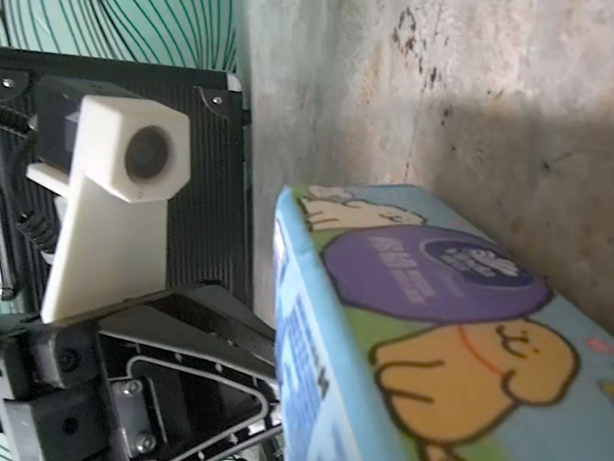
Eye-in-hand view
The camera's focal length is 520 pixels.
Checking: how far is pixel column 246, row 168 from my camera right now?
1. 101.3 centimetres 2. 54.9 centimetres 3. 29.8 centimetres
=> 2
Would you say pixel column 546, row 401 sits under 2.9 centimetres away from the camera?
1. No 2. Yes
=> 1
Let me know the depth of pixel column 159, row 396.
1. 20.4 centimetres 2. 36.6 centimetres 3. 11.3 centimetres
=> 1
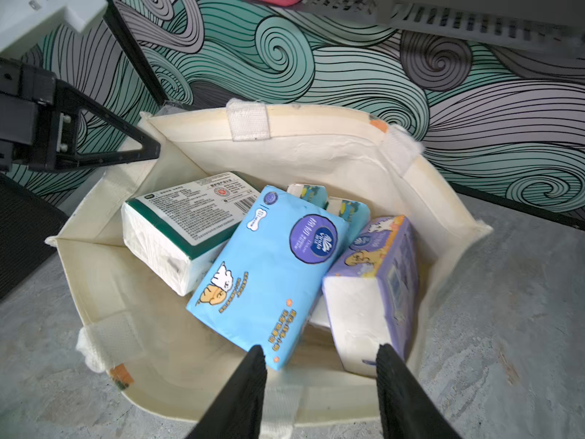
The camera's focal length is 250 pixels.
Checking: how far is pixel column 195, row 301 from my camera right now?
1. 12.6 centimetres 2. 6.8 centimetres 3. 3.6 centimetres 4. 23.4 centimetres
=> 4
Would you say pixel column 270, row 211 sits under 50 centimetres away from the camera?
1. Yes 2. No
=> 1
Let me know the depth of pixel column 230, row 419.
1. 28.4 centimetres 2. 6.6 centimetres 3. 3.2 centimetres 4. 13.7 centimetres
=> 2
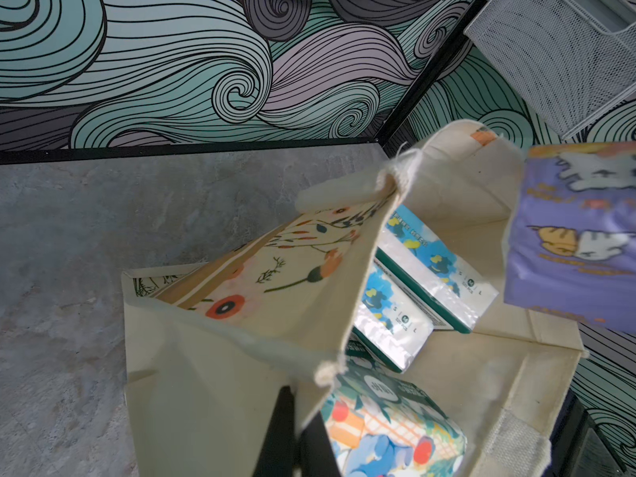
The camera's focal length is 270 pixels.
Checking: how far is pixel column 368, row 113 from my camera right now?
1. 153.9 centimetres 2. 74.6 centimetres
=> 2
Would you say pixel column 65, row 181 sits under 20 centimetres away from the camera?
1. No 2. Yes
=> 1
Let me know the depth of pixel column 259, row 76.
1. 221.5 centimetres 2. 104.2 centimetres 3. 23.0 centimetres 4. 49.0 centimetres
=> 4
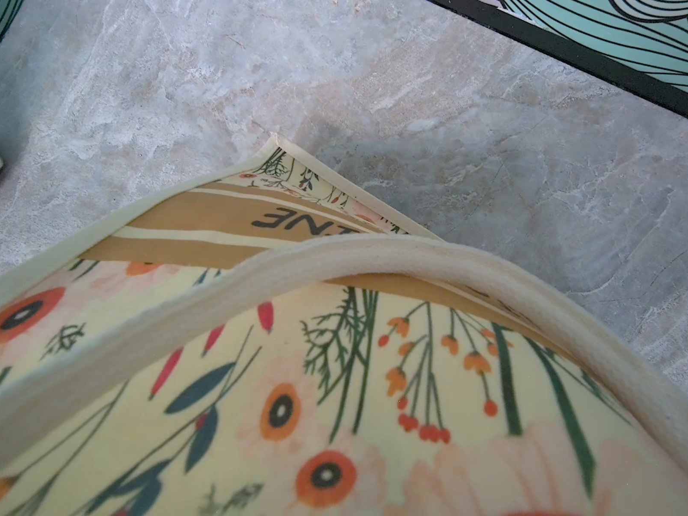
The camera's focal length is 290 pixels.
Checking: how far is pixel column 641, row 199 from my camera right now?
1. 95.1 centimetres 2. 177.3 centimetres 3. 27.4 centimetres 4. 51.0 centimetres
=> 3
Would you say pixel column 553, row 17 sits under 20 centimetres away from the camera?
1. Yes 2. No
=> 2
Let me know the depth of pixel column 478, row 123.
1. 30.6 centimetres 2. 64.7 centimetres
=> 1
